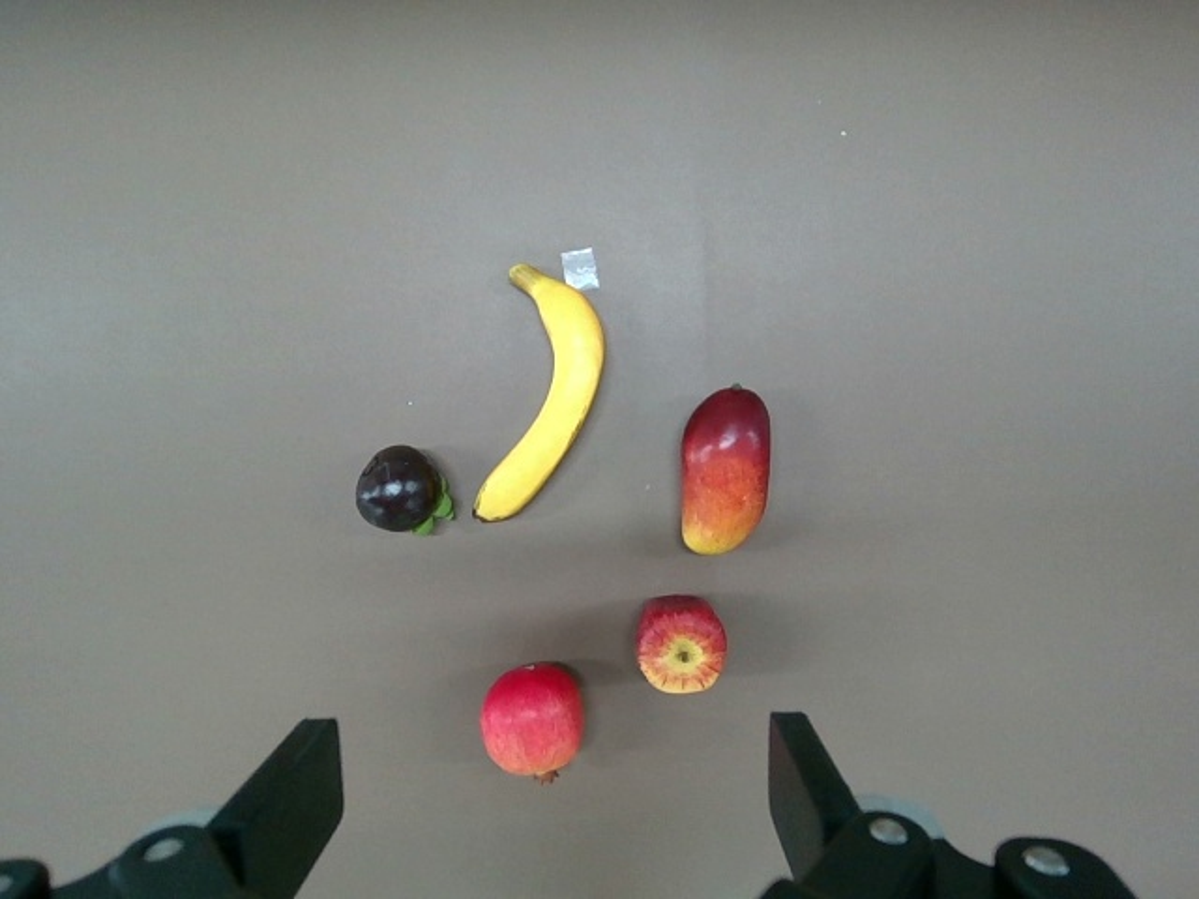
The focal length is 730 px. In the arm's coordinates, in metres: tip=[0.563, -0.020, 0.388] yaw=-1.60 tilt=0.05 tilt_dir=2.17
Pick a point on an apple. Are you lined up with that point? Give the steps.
Apple: pixel (682, 645)
Where the gripper would land: (611, 479)
Error right in the image ≈ 0.049 m
Error up in the image ≈ -0.110 m
Image right, in the arm's axes = (cos(yaw), sin(yaw)) = (cos(-1.60), sin(-1.60)) = (-0.029, -1.000)
Image up, in the arm's axes = (-sin(yaw), cos(yaw)) = (1.000, -0.029)
Move = error right × image right + error up × image up = 0.049 × (-0.029, -1.000) + (-0.110) × (1.000, -0.029) = (-0.111, -0.046) m
Target = tip + move = (0.563, -0.020) + (-0.111, -0.046) = (0.452, -0.066) m
Length of the move = √((-0.111)² + (-0.046)²) = 0.120 m
Lined up (within 0.02 m)? 0.120 ≥ 0.02, so no
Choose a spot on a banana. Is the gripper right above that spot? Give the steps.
Banana: pixel (553, 392)
Where the gripper would land: (611, 479)
Error right in the image ≈ -0.040 m
Error up in the image ≈ 0.067 m
Image right, in the arm's axes = (cos(yaw), sin(yaw)) = (cos(-1.60), sin(-1.60)) = (-0.029, -1.000)
Image up, in the arm's axes = (-sin(yaw), cos(yaw)) = (1.000, -0.029)
Move = error right × image right + error up × image up = -0.040 × (-0.029, -1.000) + 0.067 × (1.000, -0.029) = (0.068, 0.038) m
Target = tip + move = (0.563, -0.020) + (0.068, 0.038) = (0.631, 0.018) m
Length of the move = √(0.068² + 0.038²) = 0.078 m
Lined up (within 0.02 m)? 0.078 ≥ 0.02, so no
